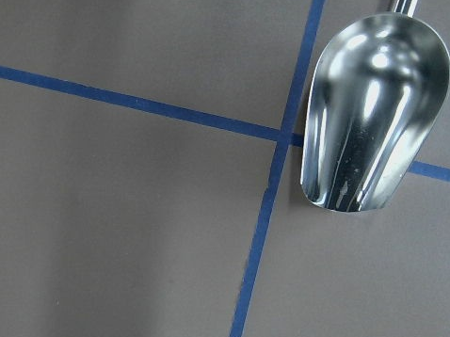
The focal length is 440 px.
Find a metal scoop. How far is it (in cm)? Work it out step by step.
Position in the image: (382, 73)
Edge pixels: (320, 206), (411, 17)
Span in the image = √((411 - 320)² + (206 - 17)²) = 210 px
Real span ≈ 14.8 cm
Depth = focal length × real span / span in the image = 440 × 14.8 / 210 = 31.0 cm
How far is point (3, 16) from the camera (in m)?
0.365
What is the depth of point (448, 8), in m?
0.352
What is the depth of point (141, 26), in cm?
36.1
